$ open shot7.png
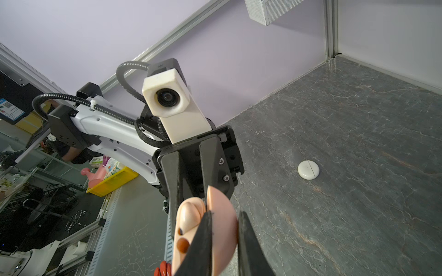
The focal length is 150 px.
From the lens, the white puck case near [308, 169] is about 40 cm away.
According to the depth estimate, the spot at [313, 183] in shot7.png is 40 cm from the camera.
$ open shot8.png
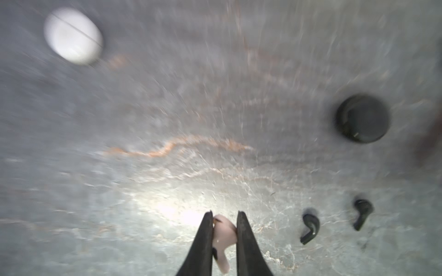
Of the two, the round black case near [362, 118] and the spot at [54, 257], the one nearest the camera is the round black case near [362, 118].
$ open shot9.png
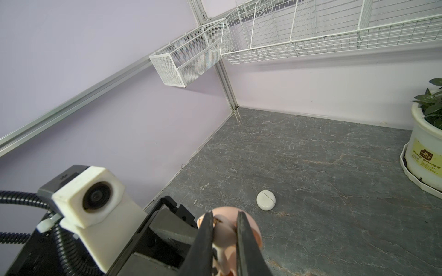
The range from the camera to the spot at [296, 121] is 60 cm.
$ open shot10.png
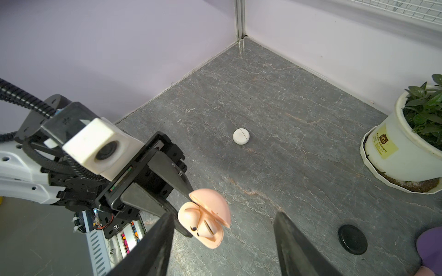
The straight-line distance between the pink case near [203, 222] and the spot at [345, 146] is 45 cm.
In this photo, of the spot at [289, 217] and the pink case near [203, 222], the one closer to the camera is the pink case near [203, 222].
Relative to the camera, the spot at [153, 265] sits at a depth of 7 cm.
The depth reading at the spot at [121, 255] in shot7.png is 55 cm.
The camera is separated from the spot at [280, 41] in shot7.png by 63 cm.
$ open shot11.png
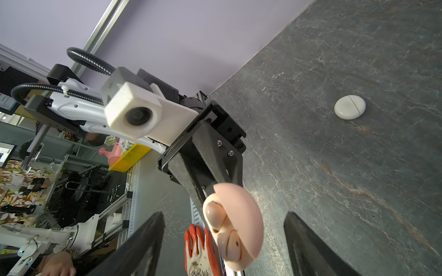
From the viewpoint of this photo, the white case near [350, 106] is 31 cm away.
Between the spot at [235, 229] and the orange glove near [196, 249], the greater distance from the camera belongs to the orange glove near [196, 249].
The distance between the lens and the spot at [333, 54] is 40 cm.
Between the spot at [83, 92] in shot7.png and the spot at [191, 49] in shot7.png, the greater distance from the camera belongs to the spot at [191, 49] in shot7.png.
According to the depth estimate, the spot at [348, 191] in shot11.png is 28 cm from the camera.
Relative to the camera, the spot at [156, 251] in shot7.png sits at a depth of 50 cm.
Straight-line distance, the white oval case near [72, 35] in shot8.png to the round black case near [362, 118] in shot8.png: 31 cm.
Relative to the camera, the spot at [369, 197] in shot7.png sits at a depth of 33 cm.
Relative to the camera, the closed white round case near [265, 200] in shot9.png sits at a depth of 41 cm.
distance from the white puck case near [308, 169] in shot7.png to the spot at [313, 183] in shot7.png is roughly 3 cm
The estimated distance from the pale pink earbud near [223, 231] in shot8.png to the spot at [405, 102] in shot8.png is 24 cm.
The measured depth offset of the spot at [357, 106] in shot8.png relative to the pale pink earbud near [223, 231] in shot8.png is 7 cm.
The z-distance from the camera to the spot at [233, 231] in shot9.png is 8 cm.
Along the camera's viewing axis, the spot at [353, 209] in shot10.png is 35 cm out.
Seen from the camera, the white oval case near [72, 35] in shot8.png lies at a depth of 16 cm.
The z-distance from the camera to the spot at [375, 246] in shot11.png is 24 cm.
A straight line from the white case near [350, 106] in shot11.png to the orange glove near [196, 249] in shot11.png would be 46 cm long.
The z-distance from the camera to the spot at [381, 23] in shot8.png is 18 cm.
